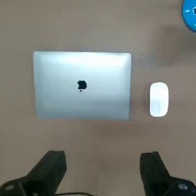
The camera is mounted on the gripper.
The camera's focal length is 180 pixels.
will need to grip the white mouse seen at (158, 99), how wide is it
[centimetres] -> Around 6.1 centimetres.
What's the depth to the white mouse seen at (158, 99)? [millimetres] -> Around 558 millimetres.
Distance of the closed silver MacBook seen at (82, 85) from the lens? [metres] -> Around 0.558 metres.
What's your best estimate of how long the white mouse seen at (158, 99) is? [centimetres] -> Around 11.3 centimetres.
